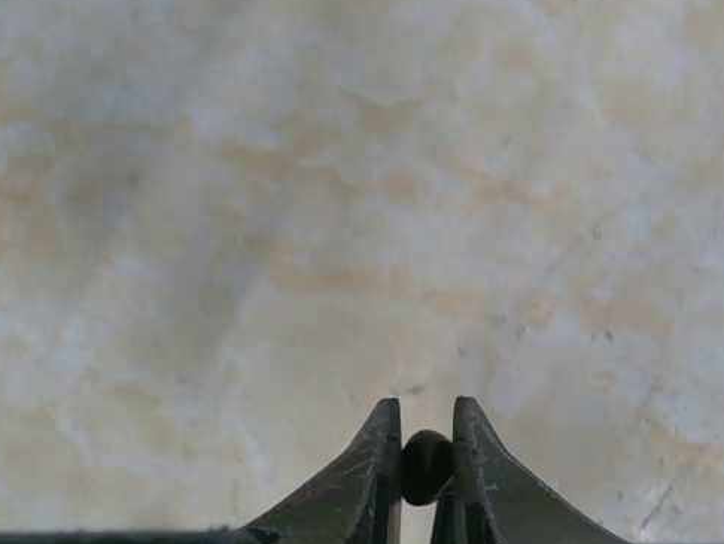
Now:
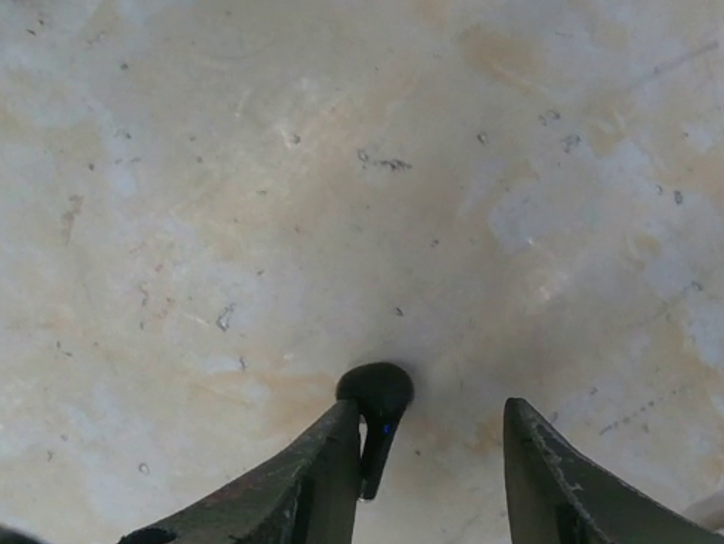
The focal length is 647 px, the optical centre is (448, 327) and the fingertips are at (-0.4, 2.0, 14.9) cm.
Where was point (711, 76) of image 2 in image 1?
[589, 255]
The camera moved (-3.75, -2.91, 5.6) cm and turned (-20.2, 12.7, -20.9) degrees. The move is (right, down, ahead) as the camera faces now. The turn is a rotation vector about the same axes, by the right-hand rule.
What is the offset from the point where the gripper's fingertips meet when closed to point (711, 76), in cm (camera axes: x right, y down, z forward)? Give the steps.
Match in image 1: (589, 255)
Lens distortion: small
Without the rotation = (589, 255) rotated by (20.2, -12.7, 20.9) degrees = (512, 49)
Shift in x = 512 - 711 = -199 px
Pixels from centre = 512 - 448 = 64 px
Depth = (focal length * move right - pixels from centre * move ahead) / shift = (647 * (-3.75) - 64 * 5.6) / (-199) = (-2426.25 - 358.4) / (-199) = -2784.65 / (-199) = 14.0 cm
Right of the camera = (x - centre x) * depth / focal length = (711 - 448) * 14.0 / 647 = 5.7 cm
Down from the camera = (y - centre y) * depth / focal length = (76 - 327) * 14.0 / 647 = -5.4 cm
Offset = (right, down, depth) - fingertips = (5.7, -5.4, 14.0) - (-0.4, 2.0, 14.9) = (6.1, -7.4, -0.9) cm
Is that point where the fingertips would close? no
